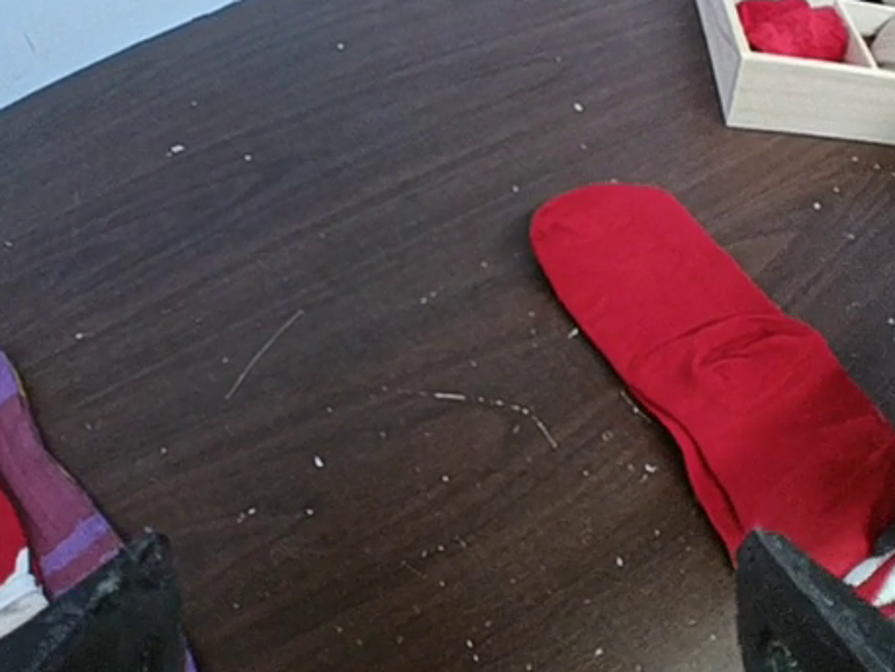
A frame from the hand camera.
Are the fingertips left or right of the wooden tray near (x=866, y=106) from this viewpoint?
A) left
B) right
A
Which direction should the gripper move sideways to give the red-and-purple sock near (x=40, y=480) a wide berth?
A) right
B) left
A
Should the wooden tray near (x=866, y=106) go down or up in the frame in order to reach the red-and-purple sock near (x=40, y=480)?
A) up
B) down
B
